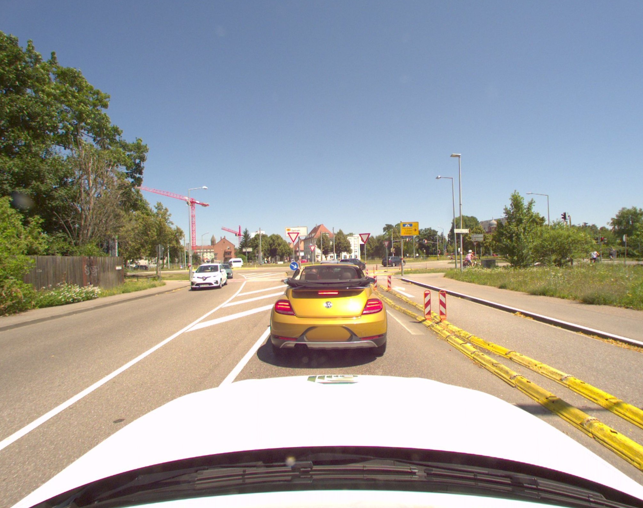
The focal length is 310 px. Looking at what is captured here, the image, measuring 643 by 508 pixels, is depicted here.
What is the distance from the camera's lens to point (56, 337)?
7.26 metres

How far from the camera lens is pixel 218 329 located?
282 inches

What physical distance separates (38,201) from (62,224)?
1535 mm

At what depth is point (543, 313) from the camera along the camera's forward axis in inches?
297

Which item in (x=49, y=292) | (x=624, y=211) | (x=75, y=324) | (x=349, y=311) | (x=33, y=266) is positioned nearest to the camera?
(x=349, y=311)

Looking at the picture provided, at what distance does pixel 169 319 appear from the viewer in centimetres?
881

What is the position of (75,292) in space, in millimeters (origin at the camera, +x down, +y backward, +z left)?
(1612, -13463, 10445)

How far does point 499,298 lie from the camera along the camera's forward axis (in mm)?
10063

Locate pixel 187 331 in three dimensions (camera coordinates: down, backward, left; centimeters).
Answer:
(172, -705, 300)

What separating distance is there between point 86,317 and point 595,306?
14.9 metres

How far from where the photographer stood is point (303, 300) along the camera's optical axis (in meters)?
4.59

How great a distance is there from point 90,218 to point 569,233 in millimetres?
31560

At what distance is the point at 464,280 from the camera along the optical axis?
1664 centimetres

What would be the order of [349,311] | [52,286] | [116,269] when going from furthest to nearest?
[116,269] > [52,286] > [349,311]

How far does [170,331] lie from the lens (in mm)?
7144

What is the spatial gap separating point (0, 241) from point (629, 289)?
63.1 ft

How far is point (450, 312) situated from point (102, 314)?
36.5 ft

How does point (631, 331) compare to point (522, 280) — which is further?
point (522, 280)

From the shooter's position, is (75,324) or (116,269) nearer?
(75,324)

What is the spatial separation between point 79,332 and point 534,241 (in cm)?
2815

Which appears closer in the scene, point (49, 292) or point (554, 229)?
point (49, 292)

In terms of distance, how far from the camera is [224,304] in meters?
11.6

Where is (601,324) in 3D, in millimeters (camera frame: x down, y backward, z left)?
(1398, -6137, -5657)
